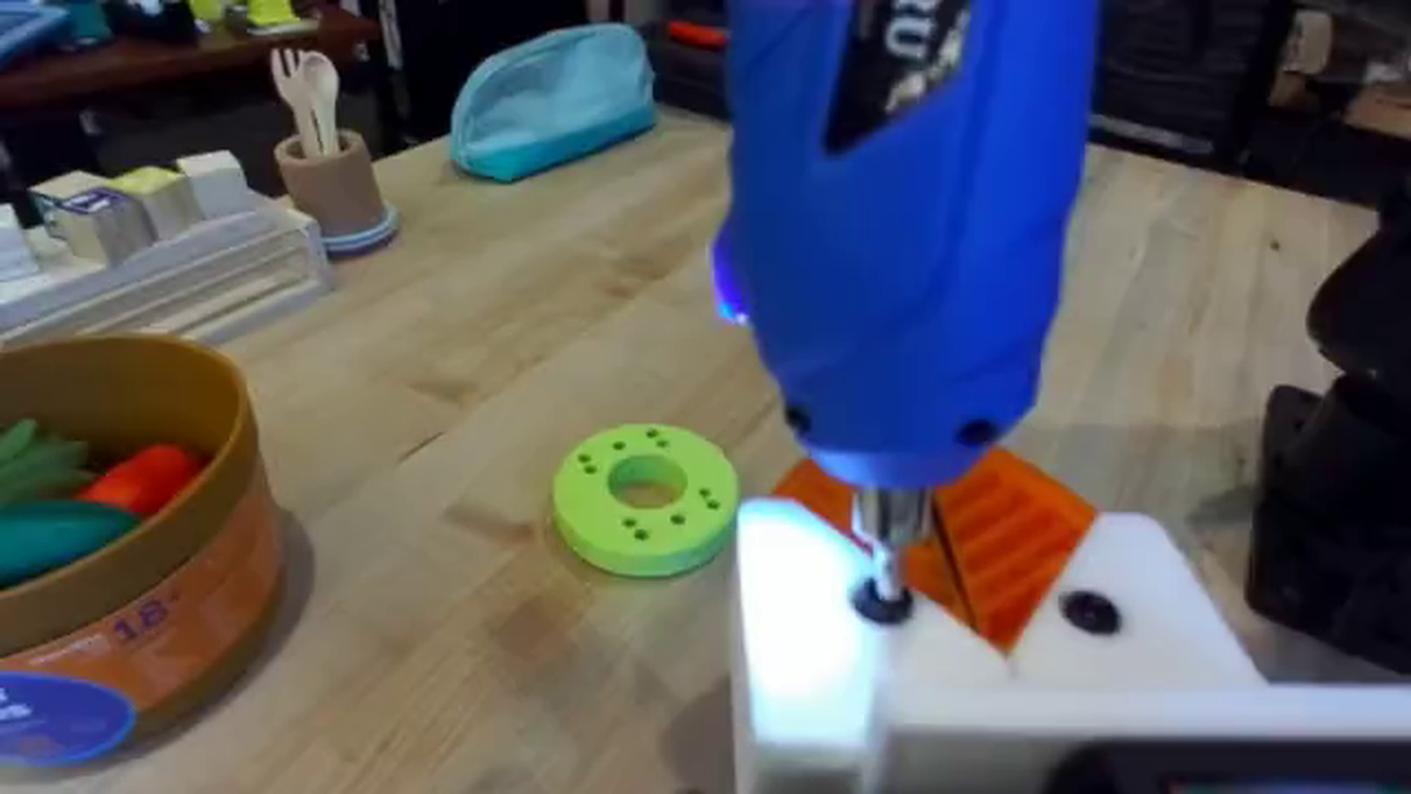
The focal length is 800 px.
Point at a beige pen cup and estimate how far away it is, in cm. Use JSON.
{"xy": [331, 184], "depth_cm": 54.3}
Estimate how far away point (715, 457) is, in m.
0.398
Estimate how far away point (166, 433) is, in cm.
33.6
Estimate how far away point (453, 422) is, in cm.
43.7
